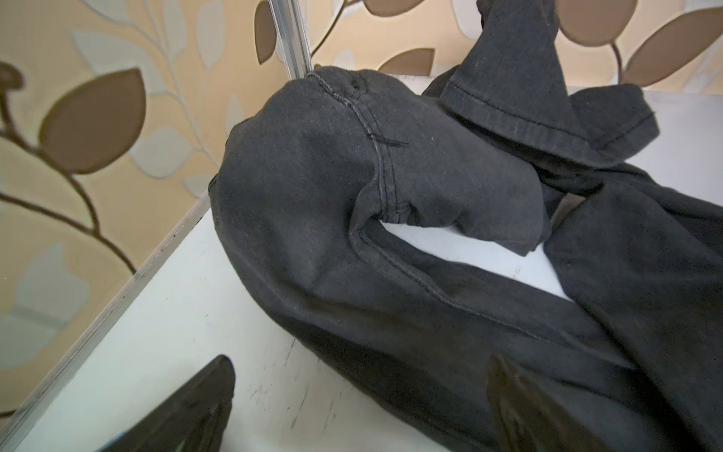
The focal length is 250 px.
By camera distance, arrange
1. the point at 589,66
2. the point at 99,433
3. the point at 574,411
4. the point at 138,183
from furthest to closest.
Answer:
the point at 589,66, the point at 138,183, the point at 99,433, the point at 574,411

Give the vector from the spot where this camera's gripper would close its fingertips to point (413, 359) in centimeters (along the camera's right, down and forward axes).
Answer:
(3.2, 2.5, 5.8)

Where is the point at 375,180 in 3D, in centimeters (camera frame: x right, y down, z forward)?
(0.8, -2.5, 15.1)

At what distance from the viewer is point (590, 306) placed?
0.171m

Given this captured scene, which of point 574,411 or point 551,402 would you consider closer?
point 551,402

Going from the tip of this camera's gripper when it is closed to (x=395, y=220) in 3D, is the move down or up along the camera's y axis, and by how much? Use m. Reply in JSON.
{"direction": "up", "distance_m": 0.053}

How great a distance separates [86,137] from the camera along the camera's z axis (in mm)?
212

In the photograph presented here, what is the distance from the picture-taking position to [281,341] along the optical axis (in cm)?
18.7

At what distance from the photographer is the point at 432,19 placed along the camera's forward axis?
38.3cm

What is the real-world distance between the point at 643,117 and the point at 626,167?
0.057 meters

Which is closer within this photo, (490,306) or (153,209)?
(490,306)

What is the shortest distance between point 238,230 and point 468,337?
163 mm

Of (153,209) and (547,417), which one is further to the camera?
(153,209)

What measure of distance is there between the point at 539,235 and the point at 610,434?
11.3 cm

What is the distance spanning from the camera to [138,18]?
0.227m

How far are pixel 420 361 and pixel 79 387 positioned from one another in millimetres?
239

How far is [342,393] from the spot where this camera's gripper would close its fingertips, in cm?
8.9

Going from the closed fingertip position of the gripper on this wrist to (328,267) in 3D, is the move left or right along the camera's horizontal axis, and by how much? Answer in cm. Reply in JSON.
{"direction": "left", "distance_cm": 2.1}

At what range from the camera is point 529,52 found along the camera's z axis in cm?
16.3

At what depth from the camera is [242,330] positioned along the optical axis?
0.193m

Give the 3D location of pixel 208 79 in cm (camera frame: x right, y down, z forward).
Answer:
(-19.1, -17.0, 31.6)

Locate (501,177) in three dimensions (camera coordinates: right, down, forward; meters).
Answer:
(0.093, -0.029, 0.168)

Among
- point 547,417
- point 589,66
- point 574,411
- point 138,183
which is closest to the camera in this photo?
point 547,417

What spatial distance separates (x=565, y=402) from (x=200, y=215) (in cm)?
39.1

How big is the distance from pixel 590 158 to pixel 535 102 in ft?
0.152

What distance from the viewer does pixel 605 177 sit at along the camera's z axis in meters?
0.186

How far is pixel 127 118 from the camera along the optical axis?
23.8cm
